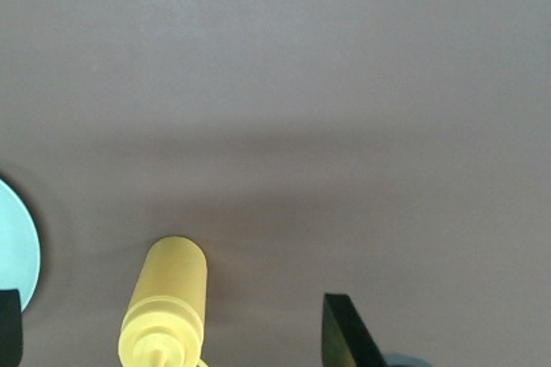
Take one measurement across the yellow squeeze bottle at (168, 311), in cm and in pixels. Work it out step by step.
Real span ≈ 6.0 cm
Endpoints: (128, 309), (204, 314)
Span in the image = sqrt((204 - 128)^2 + (314 - 309)^2) = 76 px
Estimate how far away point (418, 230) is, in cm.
53.0
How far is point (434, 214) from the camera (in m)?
0.53
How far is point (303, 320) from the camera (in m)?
0.54
